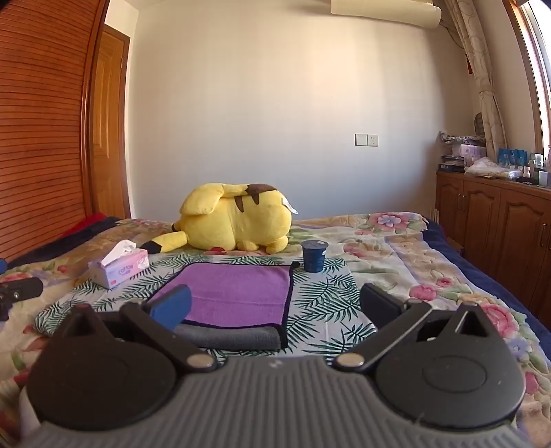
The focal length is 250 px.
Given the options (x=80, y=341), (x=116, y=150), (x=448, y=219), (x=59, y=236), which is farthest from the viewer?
(x=116, y=150)

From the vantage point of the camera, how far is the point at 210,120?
171.4cm

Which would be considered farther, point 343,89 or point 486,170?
point 343,89

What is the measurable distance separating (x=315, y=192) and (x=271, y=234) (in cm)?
105.3

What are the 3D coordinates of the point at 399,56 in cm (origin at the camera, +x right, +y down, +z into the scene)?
(92.0, -126.4, 143.5)

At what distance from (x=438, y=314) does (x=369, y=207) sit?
5.942 ft

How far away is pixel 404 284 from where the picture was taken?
0.552m

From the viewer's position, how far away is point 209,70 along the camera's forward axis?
1609 millimetres

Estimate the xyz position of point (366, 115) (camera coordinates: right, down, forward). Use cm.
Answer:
(63.3, -77.2, 160.1)

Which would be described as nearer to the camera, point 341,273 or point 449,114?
point 341,273

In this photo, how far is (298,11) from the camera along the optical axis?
1420 mm

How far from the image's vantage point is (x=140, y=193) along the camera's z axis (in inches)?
75.51

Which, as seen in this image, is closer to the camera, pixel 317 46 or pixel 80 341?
pixel 80 341

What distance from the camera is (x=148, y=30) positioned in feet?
5.020

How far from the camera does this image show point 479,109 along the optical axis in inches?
52.77

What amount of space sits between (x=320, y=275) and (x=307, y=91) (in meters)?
1.463

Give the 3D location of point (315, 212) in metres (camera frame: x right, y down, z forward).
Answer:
(0.282, -0.096, 1.818)

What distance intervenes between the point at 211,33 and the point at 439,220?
2.248 meters

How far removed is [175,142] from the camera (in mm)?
1779

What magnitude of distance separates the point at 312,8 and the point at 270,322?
208.3 centimetres

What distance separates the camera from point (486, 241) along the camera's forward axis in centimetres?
104.4

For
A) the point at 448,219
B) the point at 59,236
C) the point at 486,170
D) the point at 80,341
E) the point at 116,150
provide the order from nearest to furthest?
the point at 80,341, the point at 59,236, the point at 486,170, the point at 448,219, the point at 116,150

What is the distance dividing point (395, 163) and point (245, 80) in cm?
123.4
